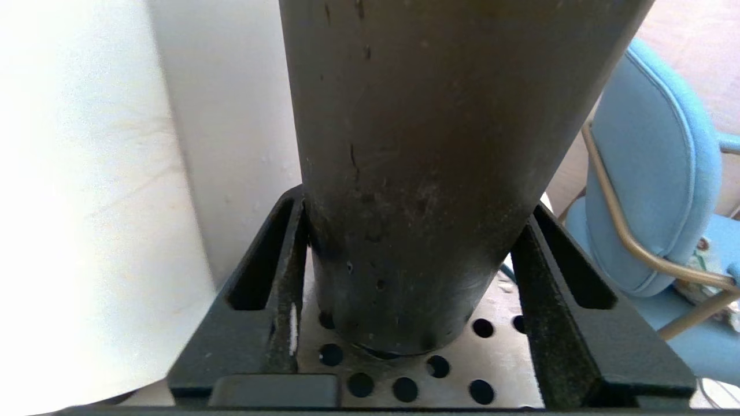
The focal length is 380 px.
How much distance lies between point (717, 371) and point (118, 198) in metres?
0.862

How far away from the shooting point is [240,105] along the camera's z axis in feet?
0.430

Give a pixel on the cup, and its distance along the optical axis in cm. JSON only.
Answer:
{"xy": [428, 174], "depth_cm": 6.0}

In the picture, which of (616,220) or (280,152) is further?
(616,220)

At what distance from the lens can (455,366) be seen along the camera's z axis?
0.140 metres

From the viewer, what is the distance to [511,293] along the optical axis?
0.166 meters

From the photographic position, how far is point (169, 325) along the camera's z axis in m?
0.147

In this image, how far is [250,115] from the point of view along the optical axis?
5.39 inches

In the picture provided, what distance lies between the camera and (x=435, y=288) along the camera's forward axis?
83 millimetres

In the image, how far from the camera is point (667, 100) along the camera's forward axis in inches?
19.85

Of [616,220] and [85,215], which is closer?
[85,215]

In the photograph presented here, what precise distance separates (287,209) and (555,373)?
6.9 centimetres

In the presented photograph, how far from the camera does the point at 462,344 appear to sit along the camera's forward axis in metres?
0.148

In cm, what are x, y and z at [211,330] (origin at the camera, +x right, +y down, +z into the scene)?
(-2.8, 2.1, 6.6)

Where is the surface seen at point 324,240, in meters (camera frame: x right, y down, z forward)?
(-0.010, 0.006, 0.085)

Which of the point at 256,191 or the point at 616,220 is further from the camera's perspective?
the point at 616,220

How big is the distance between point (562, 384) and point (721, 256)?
66.2 centimetres
